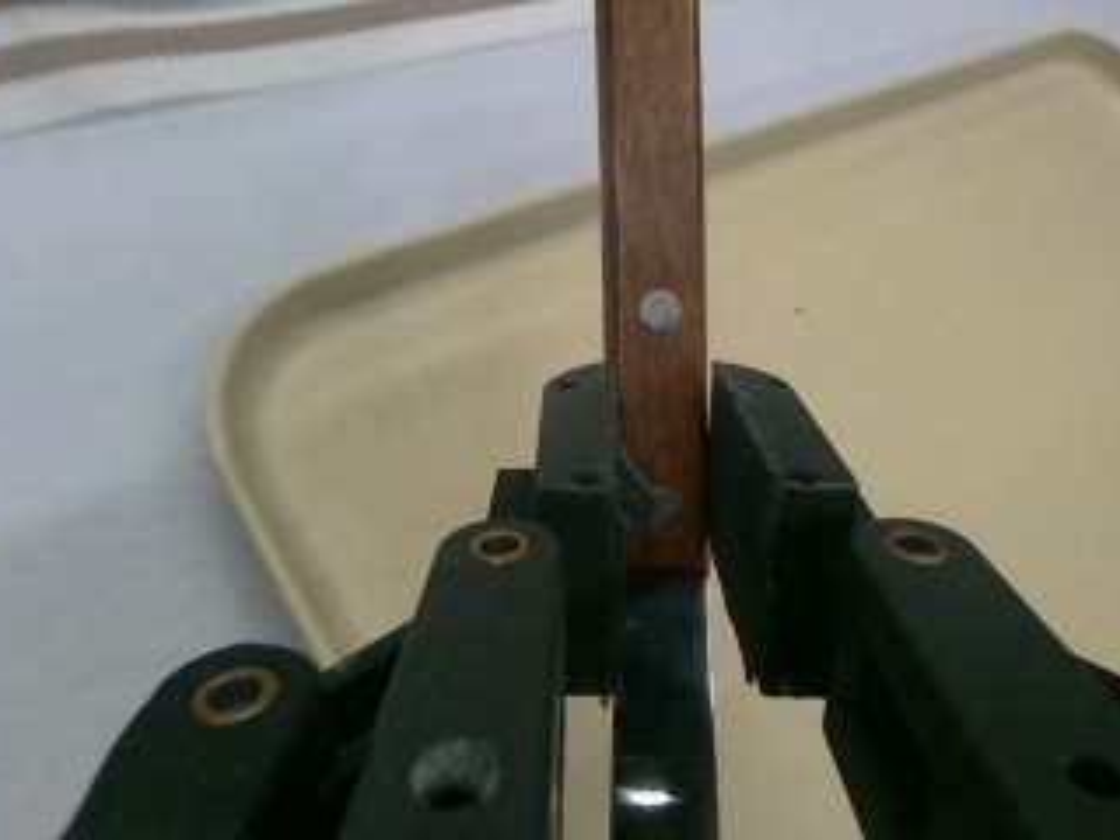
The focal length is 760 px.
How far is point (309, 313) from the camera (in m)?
0.155
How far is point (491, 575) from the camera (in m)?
0.069
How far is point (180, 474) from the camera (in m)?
0.142
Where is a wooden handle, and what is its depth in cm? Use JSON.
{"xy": [670, 201], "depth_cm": 10.3}
